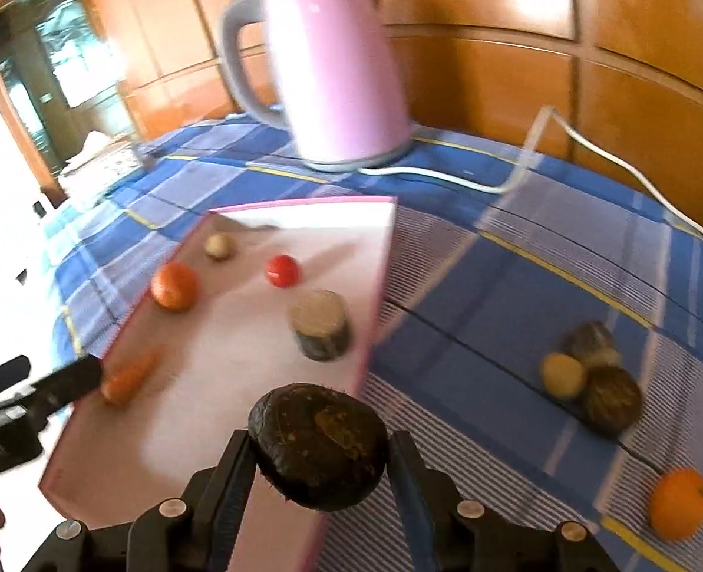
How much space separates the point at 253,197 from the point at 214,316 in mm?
198

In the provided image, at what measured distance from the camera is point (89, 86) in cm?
282.3

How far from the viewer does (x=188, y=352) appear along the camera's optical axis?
0.794 feet

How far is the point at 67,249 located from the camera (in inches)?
18.36

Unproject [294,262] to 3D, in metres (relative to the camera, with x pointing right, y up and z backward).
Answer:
(-0.042, 0.018, -0.266)

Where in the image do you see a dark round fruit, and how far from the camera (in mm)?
[319, 452], 95 mm

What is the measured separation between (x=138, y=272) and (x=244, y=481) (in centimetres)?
33.1

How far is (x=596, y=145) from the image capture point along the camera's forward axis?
35.2 cm

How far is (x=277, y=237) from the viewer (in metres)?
0.330

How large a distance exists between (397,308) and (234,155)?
44.1cm

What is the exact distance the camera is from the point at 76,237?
0.487 meters

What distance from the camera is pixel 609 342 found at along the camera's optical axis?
0.575 ft

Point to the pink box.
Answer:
[363,337]

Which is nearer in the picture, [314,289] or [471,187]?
[314,289]

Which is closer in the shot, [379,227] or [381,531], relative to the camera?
[381,531]

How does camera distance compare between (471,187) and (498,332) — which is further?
(471,187)

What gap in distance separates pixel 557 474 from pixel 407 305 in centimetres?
14.6

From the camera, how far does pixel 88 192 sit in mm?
569

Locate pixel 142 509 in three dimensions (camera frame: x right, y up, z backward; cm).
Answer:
(-12.1, -12.6, -15.5)
